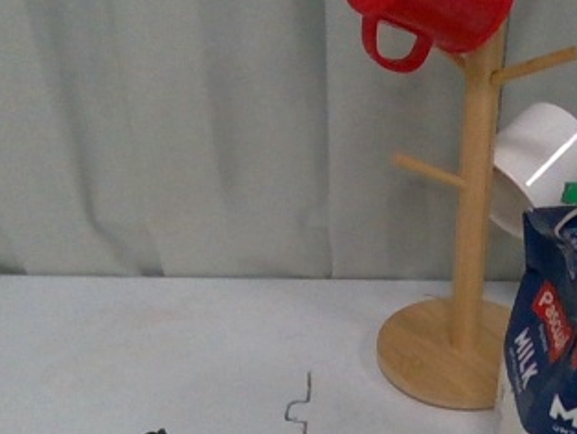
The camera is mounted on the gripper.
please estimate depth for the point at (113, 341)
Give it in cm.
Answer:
Estimated at 57.6 centimeters.
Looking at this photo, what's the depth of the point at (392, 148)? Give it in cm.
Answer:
Its depth is about 54.3 centimeters.
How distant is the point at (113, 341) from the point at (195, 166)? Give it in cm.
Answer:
Just about 14.7 centimeters.
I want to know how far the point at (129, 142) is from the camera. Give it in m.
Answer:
The point at (129, 142) sits about 0.578 meters away.
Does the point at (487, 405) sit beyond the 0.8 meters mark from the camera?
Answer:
no
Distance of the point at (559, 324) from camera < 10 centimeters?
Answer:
no
